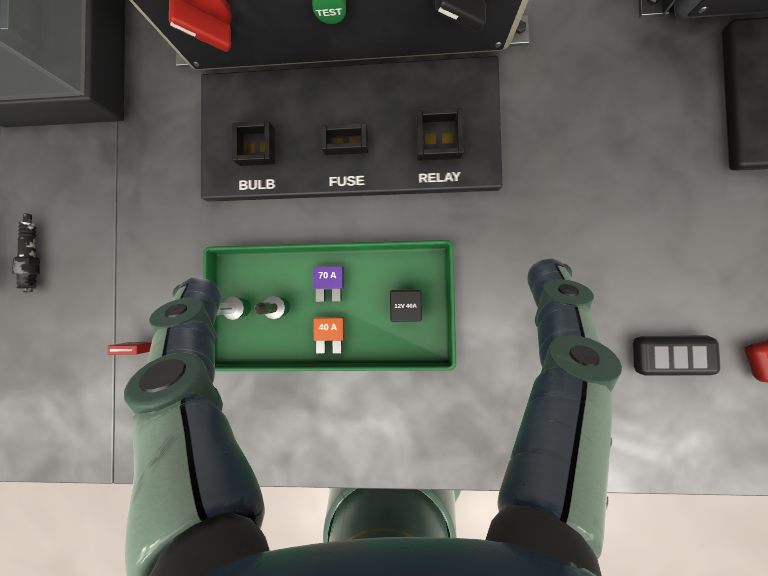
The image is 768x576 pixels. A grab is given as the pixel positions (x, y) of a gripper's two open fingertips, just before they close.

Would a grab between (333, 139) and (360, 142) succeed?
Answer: No

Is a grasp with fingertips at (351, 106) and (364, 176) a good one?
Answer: Yes

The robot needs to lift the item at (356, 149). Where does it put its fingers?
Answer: [[346, 119], [346, 164]]

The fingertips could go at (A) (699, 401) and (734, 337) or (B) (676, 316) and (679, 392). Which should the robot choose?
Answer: B

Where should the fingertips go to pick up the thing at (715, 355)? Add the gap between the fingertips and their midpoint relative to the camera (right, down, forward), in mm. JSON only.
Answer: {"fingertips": [[668, 323], [671, 384]], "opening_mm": 56, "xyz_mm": [265, 61, 296]}

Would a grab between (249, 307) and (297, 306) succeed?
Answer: Yes

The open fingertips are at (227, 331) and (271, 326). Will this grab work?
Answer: No

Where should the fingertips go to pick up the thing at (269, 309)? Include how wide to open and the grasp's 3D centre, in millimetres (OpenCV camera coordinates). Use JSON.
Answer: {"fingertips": [[258, 297], [288, 316]], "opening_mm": 34, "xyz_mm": [-103, 18, 298]}

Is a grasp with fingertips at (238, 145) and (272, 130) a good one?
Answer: No

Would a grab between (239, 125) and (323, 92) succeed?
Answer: No

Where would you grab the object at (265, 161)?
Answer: [[228, 147], [285, 145]]

